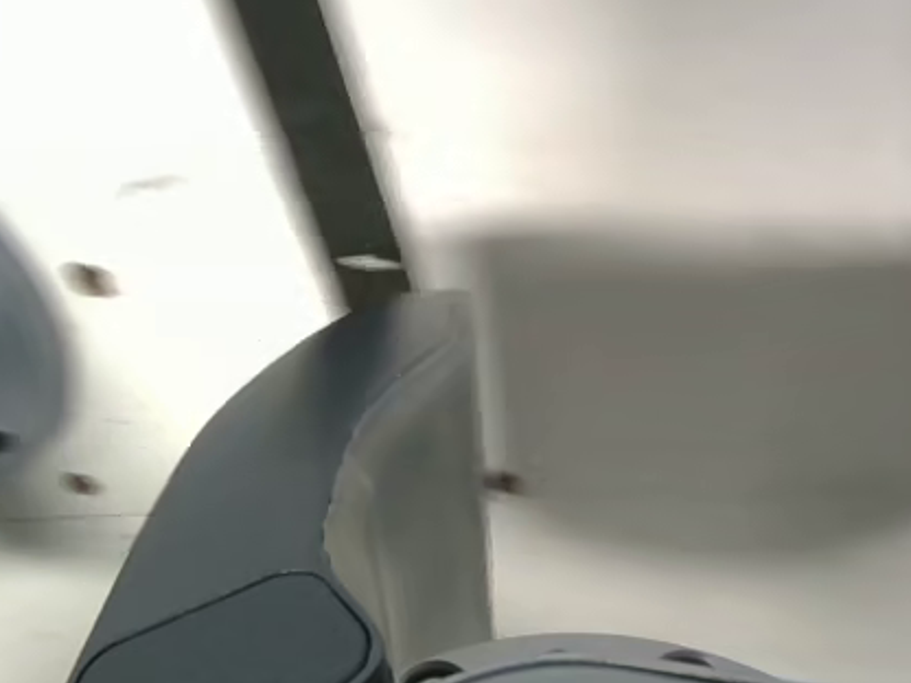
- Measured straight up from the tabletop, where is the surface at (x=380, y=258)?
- 0.0 inches.
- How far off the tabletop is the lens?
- 5.6 inches.
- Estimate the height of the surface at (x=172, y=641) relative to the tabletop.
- 4.2 inches.
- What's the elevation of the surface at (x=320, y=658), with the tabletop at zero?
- 4.2 inches.
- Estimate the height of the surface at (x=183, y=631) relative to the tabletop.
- 4.1 inches.
